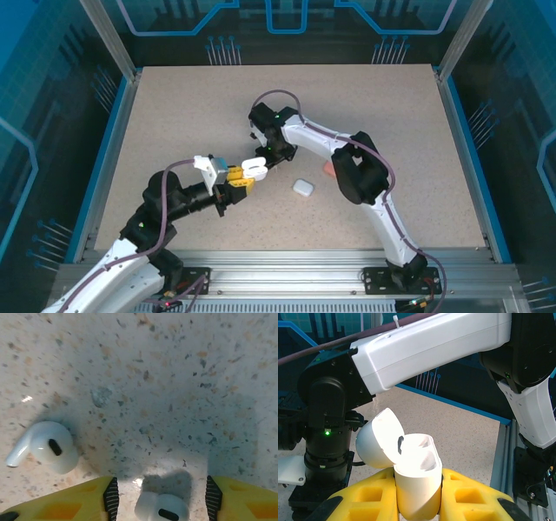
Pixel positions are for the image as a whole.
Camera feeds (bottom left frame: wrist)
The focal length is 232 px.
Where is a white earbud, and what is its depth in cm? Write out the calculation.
Position in the image: (162, 512)
Endpoints: (137, 516), (189, 516)
Apparent size = 189 - 137 = 52 px
Actual size ≈ 2.2 cm
Distance = focal length × actual size / apparent size = 232 × 2.2 / 52 = 9.8 cm
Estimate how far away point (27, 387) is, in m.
0.09
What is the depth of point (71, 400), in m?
0.09
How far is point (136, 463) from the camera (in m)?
0.10
